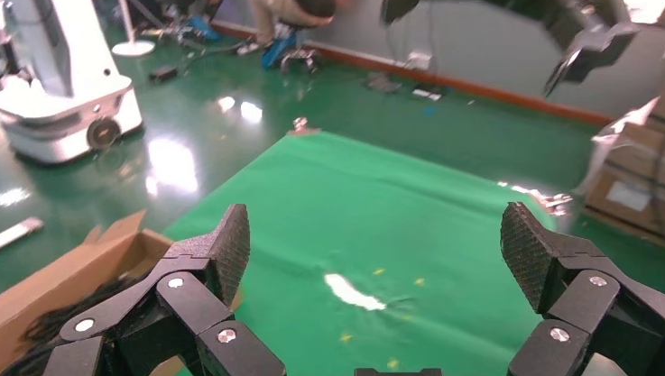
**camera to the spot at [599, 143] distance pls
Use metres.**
~1.73 m

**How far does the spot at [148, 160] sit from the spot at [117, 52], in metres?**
~1.73 m

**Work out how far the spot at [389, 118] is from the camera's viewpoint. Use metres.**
~2.58 m

